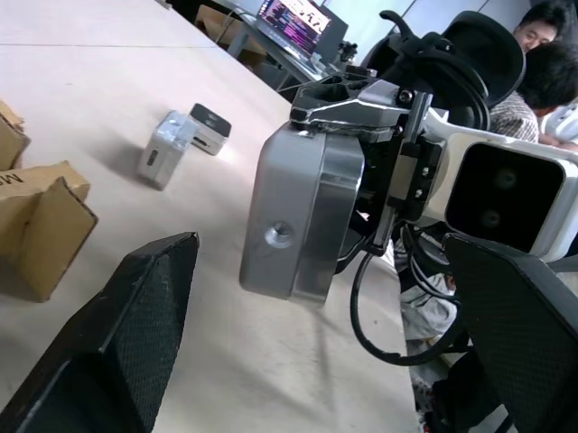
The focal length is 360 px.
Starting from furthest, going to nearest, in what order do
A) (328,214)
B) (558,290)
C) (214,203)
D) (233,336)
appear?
(214,203)
(233,336)
(328,214)
(558,290)

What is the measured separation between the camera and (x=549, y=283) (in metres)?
0.067

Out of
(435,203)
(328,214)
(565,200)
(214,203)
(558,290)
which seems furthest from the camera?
(214,203)

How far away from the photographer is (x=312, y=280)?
9.6 cm

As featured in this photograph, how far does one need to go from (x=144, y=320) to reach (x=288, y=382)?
0.141m

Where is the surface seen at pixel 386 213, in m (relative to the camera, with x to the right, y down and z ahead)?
(0.042, -0.002, 0.155)

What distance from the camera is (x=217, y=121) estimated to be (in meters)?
0.333

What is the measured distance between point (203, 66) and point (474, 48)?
0.382 meters

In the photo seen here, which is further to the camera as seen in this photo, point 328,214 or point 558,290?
point 328,214

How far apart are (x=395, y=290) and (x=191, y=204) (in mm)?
219

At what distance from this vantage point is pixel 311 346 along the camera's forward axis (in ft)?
0.714

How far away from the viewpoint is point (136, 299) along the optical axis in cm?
6.3

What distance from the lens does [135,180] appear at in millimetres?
227

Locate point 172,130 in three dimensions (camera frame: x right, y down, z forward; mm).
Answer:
(-77, -57, 229)

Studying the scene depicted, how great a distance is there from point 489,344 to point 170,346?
71 millimetres

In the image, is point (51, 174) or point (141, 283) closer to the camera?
point (141, 283)

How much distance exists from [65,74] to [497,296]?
0.312 meters

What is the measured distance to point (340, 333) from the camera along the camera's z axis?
0.246m

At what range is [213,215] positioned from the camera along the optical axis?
253 mm

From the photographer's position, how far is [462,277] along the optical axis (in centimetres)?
8.9

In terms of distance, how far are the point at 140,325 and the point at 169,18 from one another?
621 mm

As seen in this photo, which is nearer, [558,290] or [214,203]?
[558,290]

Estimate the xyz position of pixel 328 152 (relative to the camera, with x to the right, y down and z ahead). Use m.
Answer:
(0.010, -0.017, 0.094)
